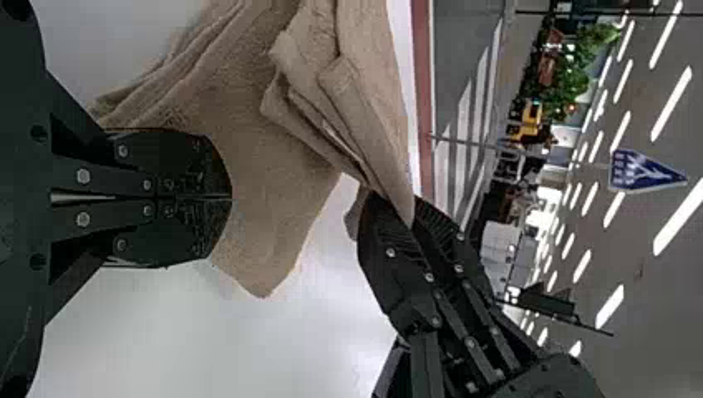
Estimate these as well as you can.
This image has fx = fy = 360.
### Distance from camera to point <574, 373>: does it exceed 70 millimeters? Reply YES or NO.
YES

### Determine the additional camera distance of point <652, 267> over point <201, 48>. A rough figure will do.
4357 millimeters

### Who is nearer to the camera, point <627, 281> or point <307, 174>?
point <307, 174>

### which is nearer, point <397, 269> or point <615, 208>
point <397, 269>

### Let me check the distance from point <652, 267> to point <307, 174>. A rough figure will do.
5854 millimeters

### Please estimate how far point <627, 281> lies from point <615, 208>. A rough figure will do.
1413 millimeters

